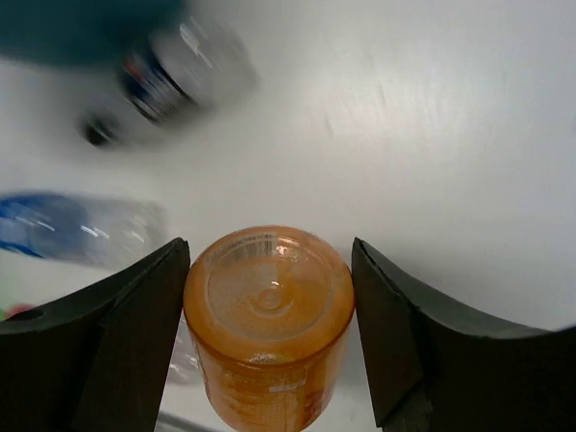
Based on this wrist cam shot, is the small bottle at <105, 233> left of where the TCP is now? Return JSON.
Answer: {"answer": true}
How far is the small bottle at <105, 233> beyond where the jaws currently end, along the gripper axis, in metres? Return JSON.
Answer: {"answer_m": 0.143}
